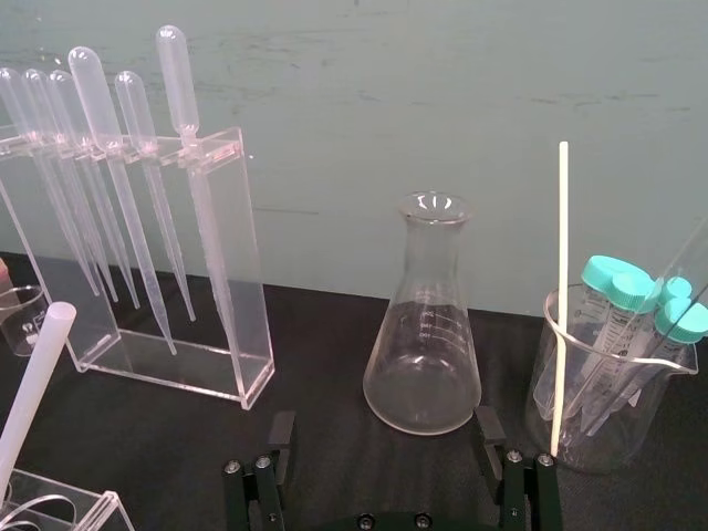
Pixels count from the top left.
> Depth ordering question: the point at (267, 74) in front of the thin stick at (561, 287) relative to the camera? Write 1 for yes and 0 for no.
0
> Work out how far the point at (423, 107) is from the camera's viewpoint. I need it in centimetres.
The depth is 57.3 cm.
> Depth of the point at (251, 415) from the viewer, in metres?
It's about 0.306 m away.
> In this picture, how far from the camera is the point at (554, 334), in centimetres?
25.5 cm or so.
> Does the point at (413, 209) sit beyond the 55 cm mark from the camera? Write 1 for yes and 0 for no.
0
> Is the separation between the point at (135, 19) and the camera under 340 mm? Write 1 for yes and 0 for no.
0
